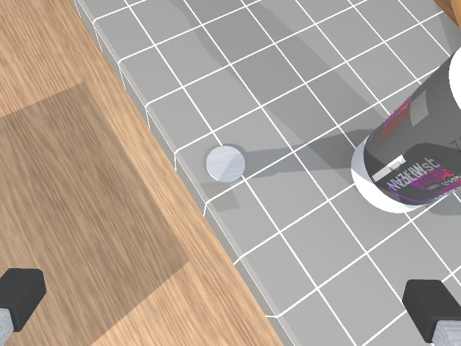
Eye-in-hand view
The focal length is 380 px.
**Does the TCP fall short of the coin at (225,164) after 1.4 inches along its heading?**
Yes.

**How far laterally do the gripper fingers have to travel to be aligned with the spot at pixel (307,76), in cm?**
Right 4.4 centimeters.

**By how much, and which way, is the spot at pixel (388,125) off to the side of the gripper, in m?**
Right 0.069 meters.

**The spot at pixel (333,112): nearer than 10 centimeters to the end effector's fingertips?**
No.

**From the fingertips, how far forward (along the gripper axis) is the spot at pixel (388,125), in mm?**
About 66 millimeters.

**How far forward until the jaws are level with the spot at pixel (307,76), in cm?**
About 12.7 centimeters.

